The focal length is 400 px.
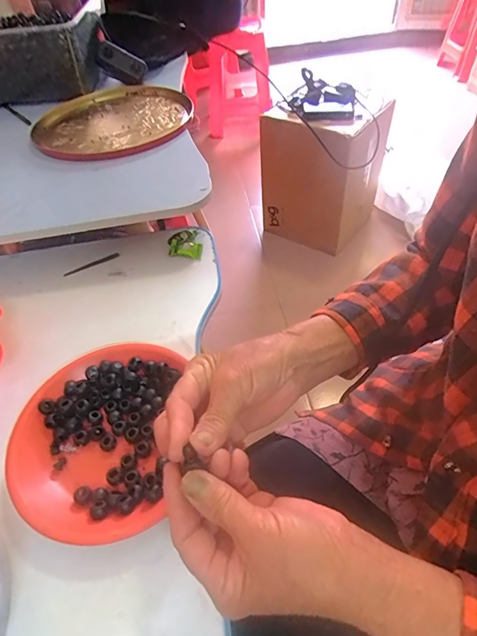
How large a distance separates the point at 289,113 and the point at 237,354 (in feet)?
3.99

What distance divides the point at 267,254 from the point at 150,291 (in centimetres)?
104.7

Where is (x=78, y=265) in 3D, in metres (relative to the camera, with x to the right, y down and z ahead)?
(-0.230, -0.076, 0.575)

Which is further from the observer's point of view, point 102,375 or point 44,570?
point 102,375

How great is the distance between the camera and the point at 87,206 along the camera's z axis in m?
0.68

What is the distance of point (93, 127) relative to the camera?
0.76 metres

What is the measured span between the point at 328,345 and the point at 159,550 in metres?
0.22

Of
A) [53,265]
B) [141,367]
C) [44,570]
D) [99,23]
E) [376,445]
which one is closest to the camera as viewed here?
[44,570]

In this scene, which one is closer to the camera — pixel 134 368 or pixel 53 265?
pixel 134 368

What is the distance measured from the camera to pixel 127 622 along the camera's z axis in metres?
0.31

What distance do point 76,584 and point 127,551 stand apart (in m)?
0.04

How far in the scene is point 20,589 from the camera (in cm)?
31.8

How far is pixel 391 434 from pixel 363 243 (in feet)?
4.37

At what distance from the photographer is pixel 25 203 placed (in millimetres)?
590

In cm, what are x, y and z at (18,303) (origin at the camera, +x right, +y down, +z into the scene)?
(-28.9, -1.9, 52.6)

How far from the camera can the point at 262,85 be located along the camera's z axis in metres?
2.27

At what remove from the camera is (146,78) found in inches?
35.87

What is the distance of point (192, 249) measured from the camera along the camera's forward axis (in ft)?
1.87

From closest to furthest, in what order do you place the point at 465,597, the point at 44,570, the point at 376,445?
the point at 465,597 < the point at 44,570 < the point at 376,445

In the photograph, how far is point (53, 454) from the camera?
15.41 inches

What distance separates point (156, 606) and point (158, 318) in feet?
1.00

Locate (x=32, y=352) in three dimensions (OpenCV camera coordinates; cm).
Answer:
(-25.2, 4.2, 48.9)

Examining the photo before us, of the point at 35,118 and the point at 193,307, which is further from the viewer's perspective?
the point at 35,118
